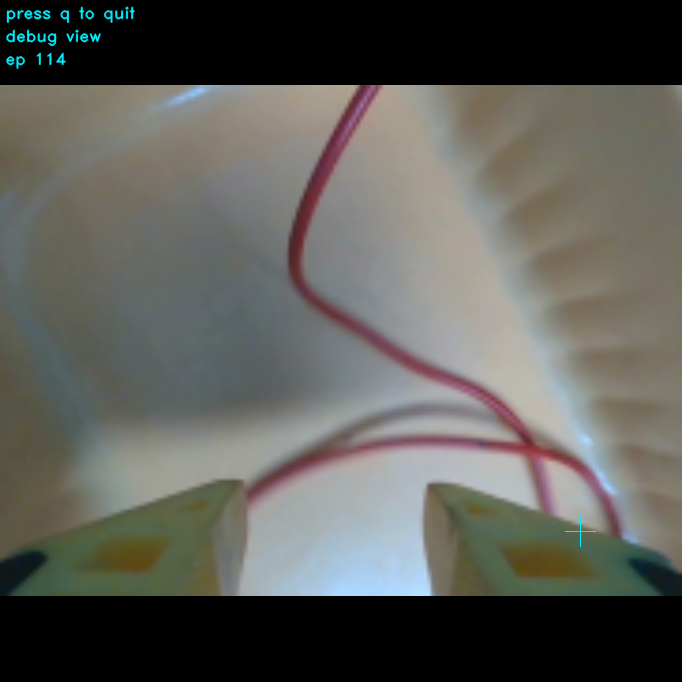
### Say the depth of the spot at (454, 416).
About 0.142 meters

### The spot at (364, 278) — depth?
About 0.138 meters

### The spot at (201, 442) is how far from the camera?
About 0.131 meters

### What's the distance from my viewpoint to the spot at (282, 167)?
About 0.135 meters

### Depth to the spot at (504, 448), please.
About 0.143 meters

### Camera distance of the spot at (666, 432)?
About 0.123 meters

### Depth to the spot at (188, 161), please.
About 0.130 meters

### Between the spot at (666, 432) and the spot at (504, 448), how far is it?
About 0.041 meters

